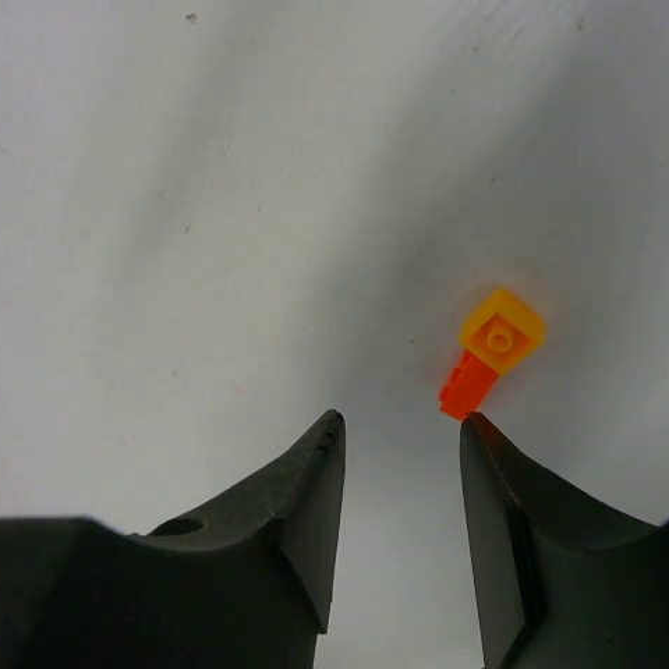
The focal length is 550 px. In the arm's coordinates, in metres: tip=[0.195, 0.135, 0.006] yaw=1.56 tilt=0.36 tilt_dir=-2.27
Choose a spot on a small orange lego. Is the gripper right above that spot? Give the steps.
Small orange lego: at (473, 379)
Spot straight below the gripper: (423, 373)
Gap right in the picture ≈ 0.016 m
Gap up in the picture ≈ 0.006 m
Picture right, in the arm's axes = (cos(yaw), sin(yaw)) = (cos(1.56), sin(1.56)) = (0.011, 1.000)
Picture up, in the arm's axes = (-sin(yaw), cos(yaw)) = (-1.000, 0.011)
Move = gap right · picture right + gap up · picture up = 0.016 · (0.011, 1.000) + 0.006 · (-1.000, 0.011) = (-0.006, 0.016) m
Target = tip + move = (0.195, 0.135) + (-0.006, 0.016) = (0.189, 0.151) m
Distance to move = √((-0.006)² + 0.016²) = 0.017 m
Lined up (within 0.02 m)? 0.017 < 0.02, so yes
